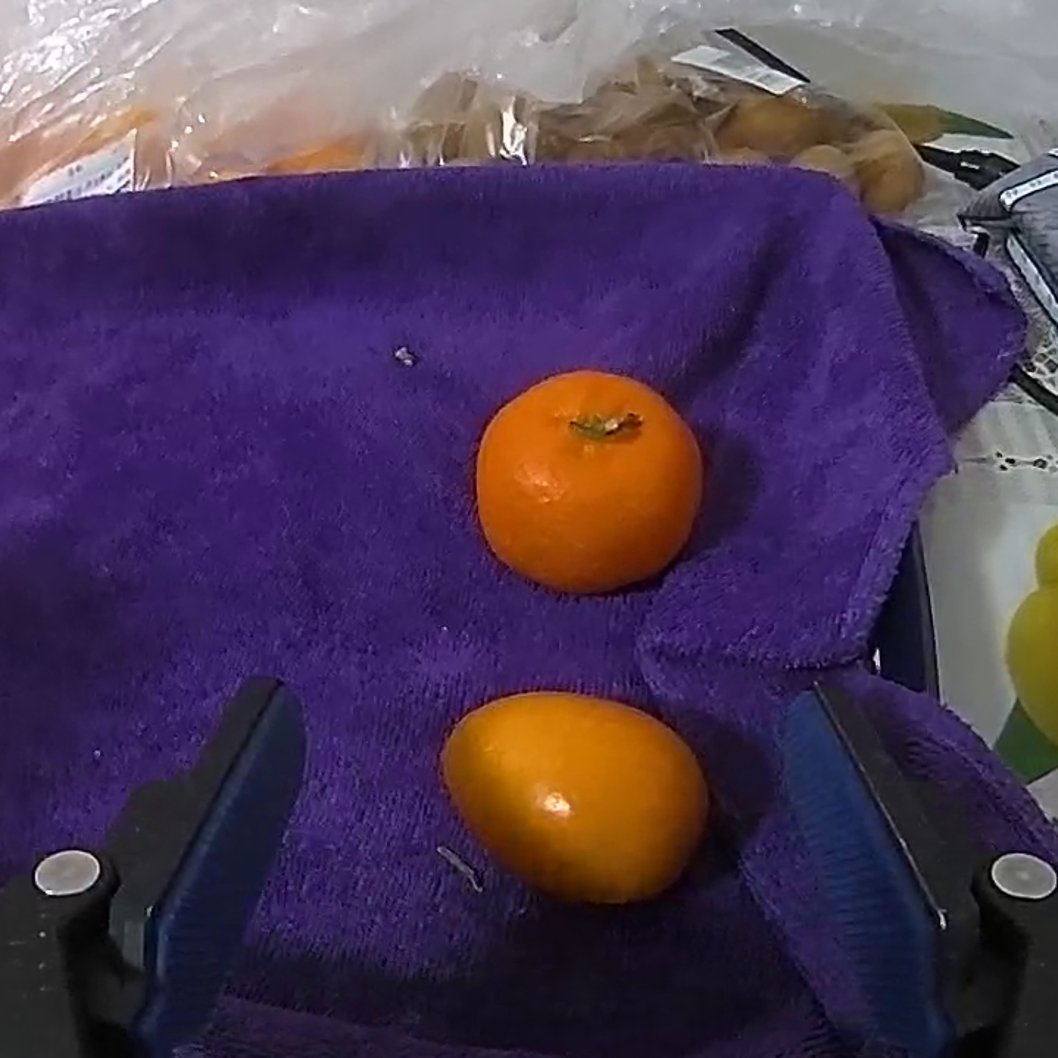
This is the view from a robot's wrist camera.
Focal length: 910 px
> Jaw opening for the tangerine located at (587, 465)? I need it in cm.
4.1 centimeters
> The purple towel located at (162, 446) and the tangerine located at (587, 465): which one is nearer to the camera?
The tangerine
